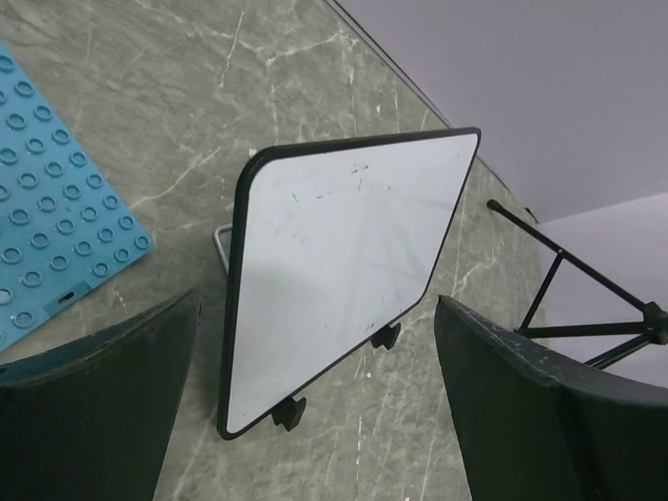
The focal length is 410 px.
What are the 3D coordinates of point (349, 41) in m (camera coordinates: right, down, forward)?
(0.022, -0.288, 0.552)

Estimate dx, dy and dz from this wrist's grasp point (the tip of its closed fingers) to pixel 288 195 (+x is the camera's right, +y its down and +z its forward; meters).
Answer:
(-0.017, -0.048, 0.068)

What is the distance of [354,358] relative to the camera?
427 millimetres

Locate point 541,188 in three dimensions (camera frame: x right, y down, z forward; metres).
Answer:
(0.465, -0.144, 0.905)

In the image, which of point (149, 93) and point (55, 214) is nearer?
point (55, 214)

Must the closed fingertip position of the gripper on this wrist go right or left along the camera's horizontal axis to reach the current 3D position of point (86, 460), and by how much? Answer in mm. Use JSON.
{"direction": "left", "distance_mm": 44}

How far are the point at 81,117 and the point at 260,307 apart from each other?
0.187 metres

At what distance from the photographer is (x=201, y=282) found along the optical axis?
322mm

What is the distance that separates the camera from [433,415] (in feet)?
1.661

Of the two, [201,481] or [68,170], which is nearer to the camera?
[68,170]

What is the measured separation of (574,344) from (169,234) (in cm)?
87.6

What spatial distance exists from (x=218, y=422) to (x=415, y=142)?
0.240 meters

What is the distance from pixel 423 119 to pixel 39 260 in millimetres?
580

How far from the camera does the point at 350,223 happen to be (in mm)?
282

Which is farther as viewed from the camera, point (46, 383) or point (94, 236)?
point (94, 236)

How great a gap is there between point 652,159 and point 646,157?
0.015m

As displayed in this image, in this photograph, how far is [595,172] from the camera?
2.731 feet

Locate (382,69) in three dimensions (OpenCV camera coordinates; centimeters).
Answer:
(7.4, -27.2, 60.2)

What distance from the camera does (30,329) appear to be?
222 millimetres

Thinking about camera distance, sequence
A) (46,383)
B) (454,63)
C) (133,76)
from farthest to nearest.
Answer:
(454,63), (133,76), (46,383)

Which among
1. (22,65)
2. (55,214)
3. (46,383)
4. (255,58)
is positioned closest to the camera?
(46,383)

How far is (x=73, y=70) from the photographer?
285 millimetres

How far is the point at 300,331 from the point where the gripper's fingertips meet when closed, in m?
0.153

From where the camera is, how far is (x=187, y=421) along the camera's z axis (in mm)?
290

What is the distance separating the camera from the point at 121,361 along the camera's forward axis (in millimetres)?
94

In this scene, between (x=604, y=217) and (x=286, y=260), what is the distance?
36.73 inches

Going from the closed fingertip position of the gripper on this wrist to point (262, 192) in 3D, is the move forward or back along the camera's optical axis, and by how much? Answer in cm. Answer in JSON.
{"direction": "forward", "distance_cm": 5.2}
